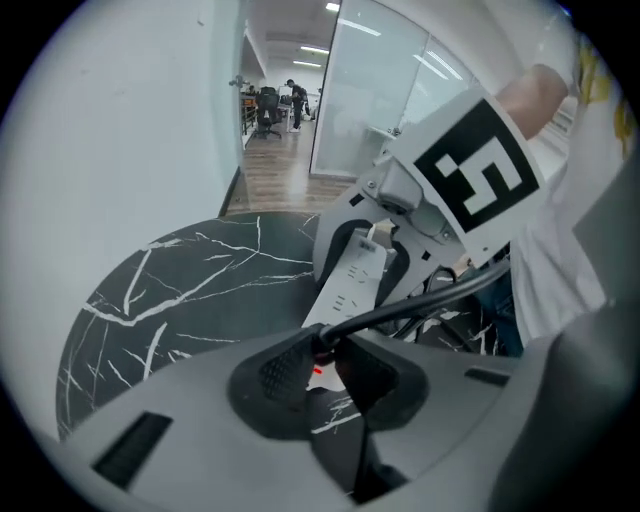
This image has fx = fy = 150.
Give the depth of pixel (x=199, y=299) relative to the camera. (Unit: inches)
about 5.5in
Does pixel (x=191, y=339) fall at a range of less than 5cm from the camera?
nope
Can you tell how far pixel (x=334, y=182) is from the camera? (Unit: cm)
about 198.7cm
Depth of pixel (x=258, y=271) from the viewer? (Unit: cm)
about 17.6cm
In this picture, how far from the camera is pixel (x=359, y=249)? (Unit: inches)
about 7.2in
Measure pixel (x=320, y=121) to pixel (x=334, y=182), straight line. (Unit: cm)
about 81.7cm
